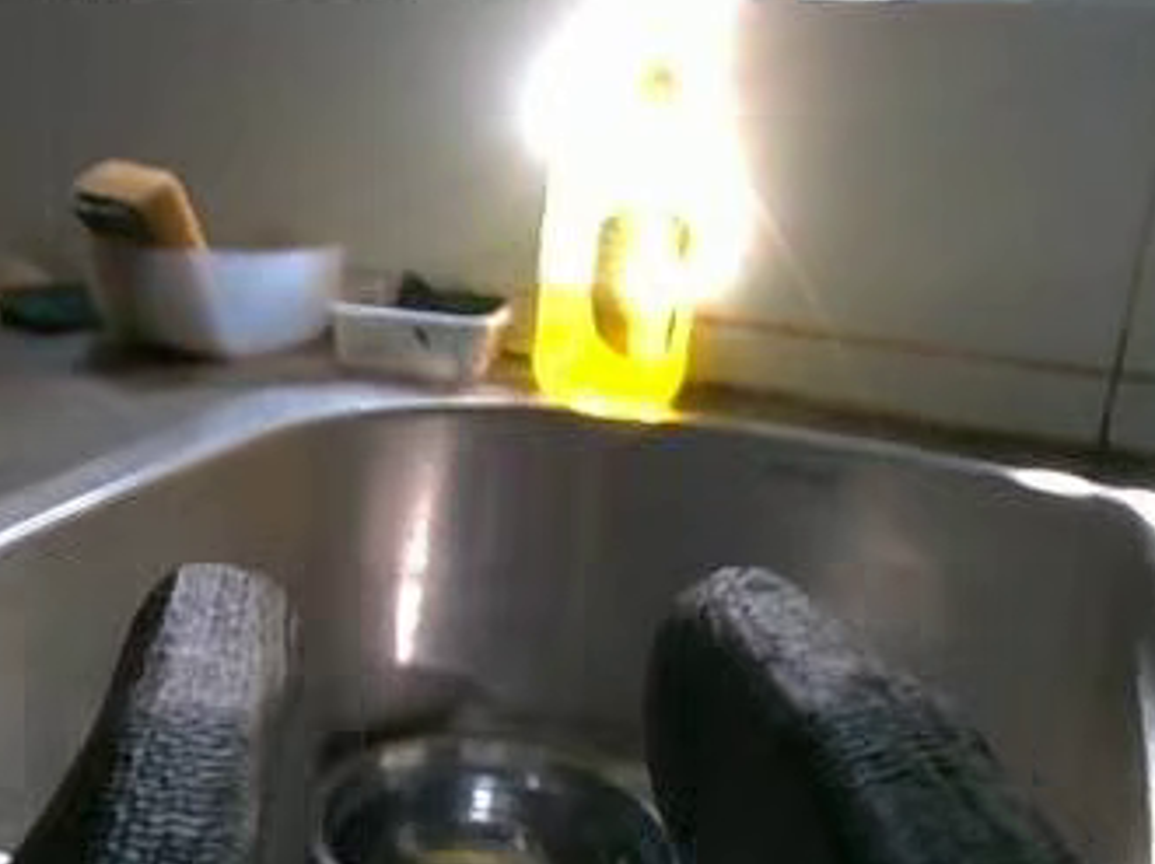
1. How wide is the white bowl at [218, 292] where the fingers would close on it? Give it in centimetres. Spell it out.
five centimetres
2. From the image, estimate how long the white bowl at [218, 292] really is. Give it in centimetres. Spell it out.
twelve centimetres
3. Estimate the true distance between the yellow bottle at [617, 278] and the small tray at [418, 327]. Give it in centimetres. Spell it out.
ten centimetres
